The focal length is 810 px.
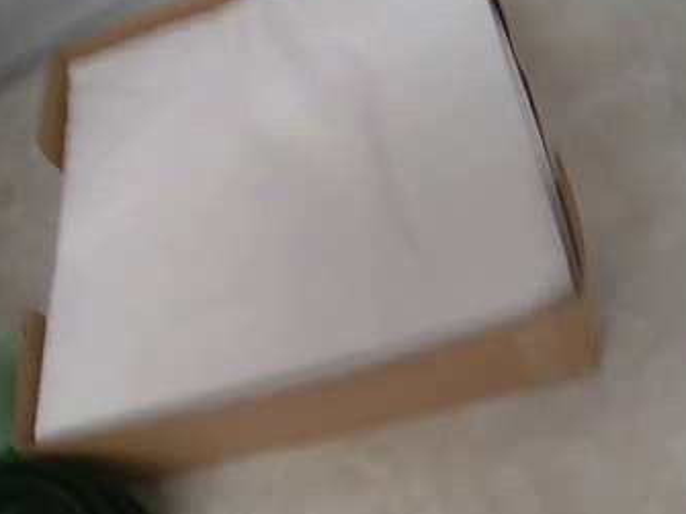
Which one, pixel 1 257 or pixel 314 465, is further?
pixel 1 257

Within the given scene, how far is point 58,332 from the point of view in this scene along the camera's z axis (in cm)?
31.7

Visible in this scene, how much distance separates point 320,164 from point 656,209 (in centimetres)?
13.1

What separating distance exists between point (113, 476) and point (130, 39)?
207 mm

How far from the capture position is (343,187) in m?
0.310

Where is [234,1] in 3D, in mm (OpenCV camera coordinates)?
(-50, -118, 382)

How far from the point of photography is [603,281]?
30.3 centimetres

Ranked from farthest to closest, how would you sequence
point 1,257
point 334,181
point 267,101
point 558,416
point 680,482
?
point 1,257 > point 267,101 > point 334,181 > point 558,416 > point 680,482

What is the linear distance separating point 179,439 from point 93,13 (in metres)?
0.334

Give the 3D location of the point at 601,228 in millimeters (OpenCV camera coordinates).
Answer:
(101, -11, 315)

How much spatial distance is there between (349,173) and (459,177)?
4.4 centimetres

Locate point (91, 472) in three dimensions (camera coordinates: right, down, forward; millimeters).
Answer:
(-95, 81, 300)

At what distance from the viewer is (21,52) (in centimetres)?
52.7

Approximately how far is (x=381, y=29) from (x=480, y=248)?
117 millimetres

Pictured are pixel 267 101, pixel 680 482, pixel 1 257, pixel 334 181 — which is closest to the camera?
pixel 680 482

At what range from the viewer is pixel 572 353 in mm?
272

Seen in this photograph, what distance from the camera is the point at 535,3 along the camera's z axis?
0.386 metres

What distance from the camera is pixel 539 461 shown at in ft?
0.909

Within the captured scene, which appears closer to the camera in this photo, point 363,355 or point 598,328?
point 363,355

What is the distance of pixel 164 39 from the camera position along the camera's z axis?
387 mm

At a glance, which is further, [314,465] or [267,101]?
[267,101]

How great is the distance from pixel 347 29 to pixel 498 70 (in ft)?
0.240

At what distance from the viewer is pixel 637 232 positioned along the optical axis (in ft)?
1.012
